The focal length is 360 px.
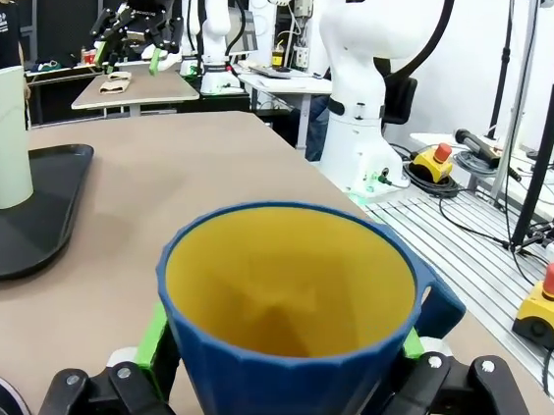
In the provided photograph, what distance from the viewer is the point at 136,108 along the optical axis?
1461mm

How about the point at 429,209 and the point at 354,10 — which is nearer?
the point at 354,10

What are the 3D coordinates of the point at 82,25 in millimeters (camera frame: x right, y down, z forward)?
(-2364, -2206, 3468)

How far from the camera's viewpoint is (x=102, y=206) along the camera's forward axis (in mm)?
359

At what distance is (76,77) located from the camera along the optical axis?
3217 millimetres

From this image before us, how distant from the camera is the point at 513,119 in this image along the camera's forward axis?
2.202 ft

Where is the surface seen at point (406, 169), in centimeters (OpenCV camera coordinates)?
(32.7, -9.7, 85.9)

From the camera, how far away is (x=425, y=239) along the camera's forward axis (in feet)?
2.01

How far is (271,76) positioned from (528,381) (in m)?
2.09

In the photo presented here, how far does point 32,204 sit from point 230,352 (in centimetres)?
38.8

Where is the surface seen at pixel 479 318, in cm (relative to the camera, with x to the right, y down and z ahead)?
(28.6, 15.6, 42.9)

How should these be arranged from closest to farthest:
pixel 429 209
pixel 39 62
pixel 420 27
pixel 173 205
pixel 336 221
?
pixel 336 221 → pixel 173 205 → pixel 420 27 → pixel 429 209 → pixel 39 62

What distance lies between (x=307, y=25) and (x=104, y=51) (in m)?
4.22

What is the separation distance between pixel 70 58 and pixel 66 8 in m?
0.72

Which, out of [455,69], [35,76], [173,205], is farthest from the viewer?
[35,76]

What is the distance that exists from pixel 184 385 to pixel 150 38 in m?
0.51

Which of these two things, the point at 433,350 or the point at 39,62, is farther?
the point at 39,62

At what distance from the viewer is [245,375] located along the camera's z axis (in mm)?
73

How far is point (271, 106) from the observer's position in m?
2.88

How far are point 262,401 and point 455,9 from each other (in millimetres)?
2990

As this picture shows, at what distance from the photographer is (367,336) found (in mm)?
122

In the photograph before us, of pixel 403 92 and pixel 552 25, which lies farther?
pixel 403 92

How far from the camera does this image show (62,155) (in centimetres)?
48.5
